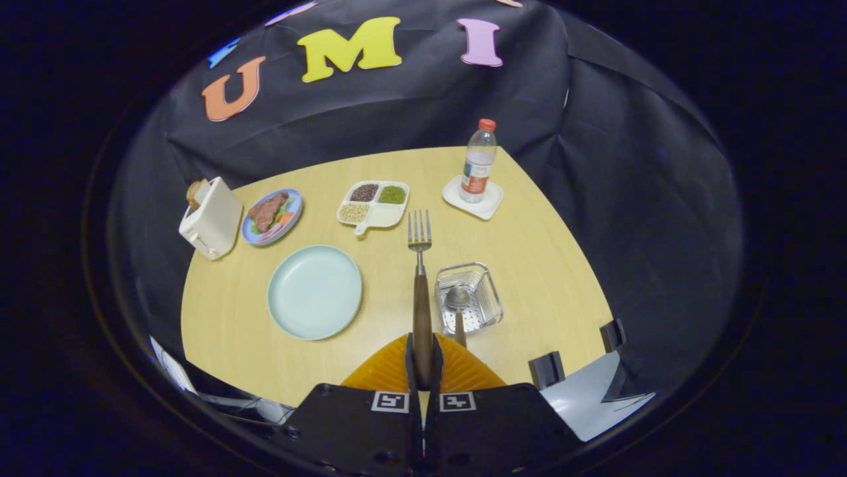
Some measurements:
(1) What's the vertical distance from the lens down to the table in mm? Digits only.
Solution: 355
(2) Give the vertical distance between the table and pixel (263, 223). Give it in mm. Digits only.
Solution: 39
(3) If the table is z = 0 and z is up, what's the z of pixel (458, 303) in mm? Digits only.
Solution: 20
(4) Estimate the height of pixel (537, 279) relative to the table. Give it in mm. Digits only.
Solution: 0
